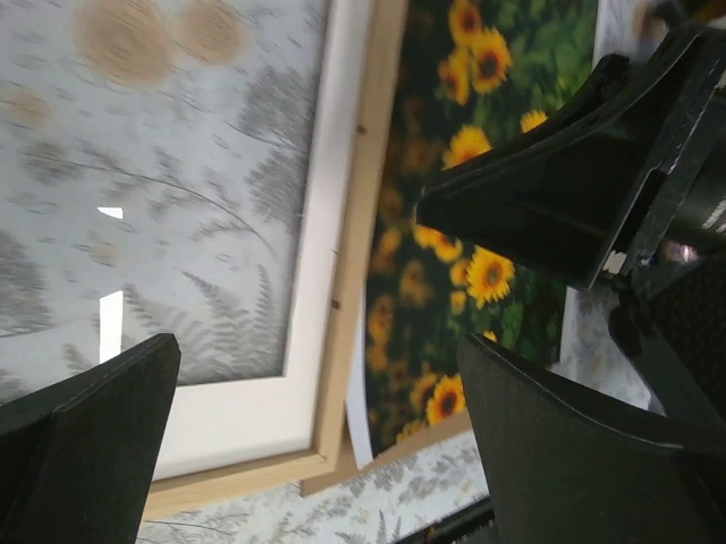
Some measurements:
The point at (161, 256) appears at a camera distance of 0.233 m.
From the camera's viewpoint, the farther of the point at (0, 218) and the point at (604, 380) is the point at (604, 380).
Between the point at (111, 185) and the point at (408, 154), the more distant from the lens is the point at (408, 154).
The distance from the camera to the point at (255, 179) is 0.258 m.
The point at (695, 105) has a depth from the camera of 0.188 m.
